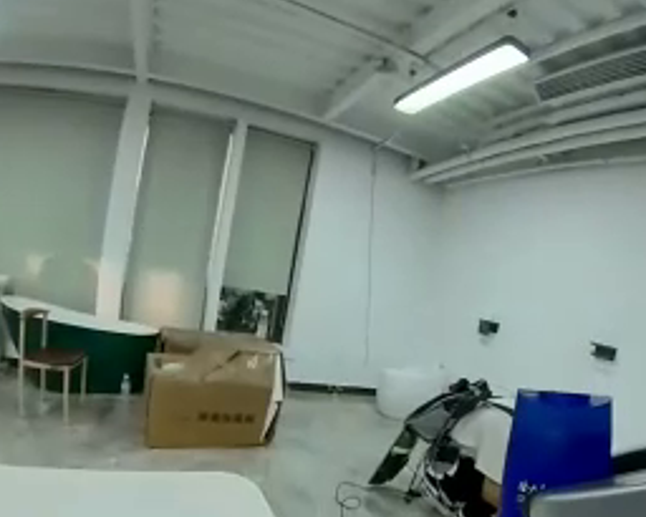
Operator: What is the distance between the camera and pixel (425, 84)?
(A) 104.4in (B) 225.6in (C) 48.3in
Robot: (A)
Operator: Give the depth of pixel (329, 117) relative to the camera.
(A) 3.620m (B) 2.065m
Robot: (A)
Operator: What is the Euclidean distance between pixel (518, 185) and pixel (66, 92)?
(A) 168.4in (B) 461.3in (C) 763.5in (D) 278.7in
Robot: (A)
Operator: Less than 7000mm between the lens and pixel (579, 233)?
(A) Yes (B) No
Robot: (A)
